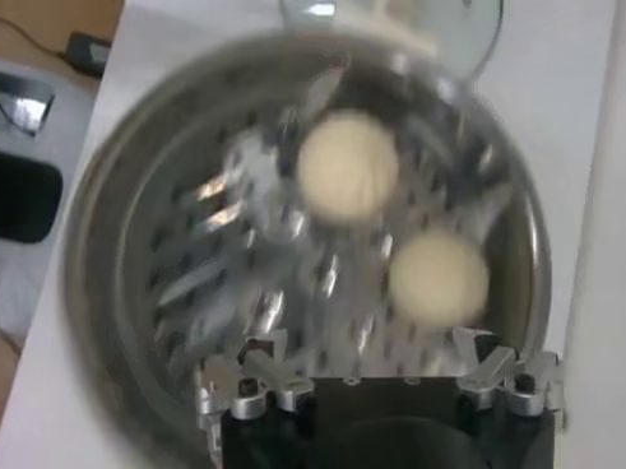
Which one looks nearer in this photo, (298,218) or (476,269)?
(476,269)

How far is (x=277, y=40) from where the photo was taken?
0.257 metres

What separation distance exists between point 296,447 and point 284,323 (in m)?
0.190

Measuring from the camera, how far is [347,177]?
29.3 cm

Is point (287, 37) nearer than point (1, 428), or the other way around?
point (287, 37)

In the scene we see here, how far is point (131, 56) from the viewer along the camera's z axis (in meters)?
0.479

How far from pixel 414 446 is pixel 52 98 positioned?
1.079 m

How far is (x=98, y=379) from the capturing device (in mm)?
240

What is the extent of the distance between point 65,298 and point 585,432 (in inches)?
22.28

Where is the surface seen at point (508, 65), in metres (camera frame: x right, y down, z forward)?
(0.247, -0.214, 0.512)

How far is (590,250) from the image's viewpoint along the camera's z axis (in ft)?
1.656

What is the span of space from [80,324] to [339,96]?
228 mm

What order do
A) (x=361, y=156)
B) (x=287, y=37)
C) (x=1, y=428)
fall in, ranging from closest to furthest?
(x=287, y=37)
(x=361, y=156)
(x=1, y=428)

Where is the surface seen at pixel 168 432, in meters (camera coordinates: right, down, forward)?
(-0.093, 0.129, 0.278)

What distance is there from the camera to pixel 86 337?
244 mm

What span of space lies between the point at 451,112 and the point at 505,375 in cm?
19.7

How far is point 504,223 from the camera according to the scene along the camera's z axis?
296 millimetres

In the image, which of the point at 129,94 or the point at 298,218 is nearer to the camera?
the point at 298,218

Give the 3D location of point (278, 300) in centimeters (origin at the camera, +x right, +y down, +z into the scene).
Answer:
(-2.5, 5.0, 32.0)

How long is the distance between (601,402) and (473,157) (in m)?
0.400

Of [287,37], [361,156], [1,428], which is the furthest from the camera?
[1,428]

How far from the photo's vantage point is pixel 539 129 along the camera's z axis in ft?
1.680

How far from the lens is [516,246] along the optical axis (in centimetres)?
28.5
